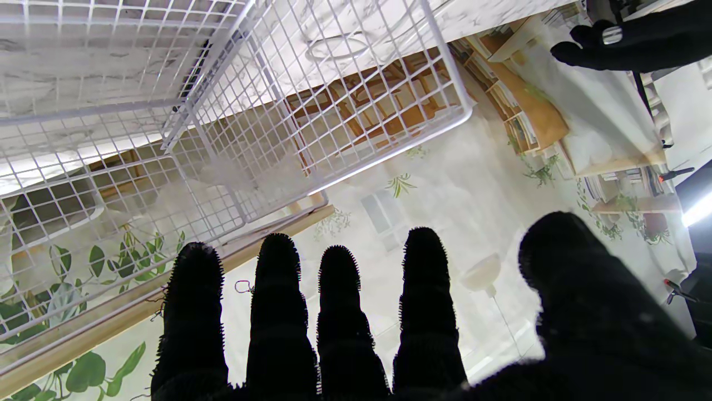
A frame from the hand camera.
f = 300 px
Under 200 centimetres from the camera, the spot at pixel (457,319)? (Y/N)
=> Y
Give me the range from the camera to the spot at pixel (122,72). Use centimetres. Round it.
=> 26 centimetres
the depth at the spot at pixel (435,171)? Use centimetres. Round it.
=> 82 centimetres
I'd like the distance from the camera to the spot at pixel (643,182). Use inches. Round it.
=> 45 inches
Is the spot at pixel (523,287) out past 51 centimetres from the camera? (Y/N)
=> Y
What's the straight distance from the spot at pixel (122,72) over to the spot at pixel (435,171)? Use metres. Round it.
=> 0.70 metres
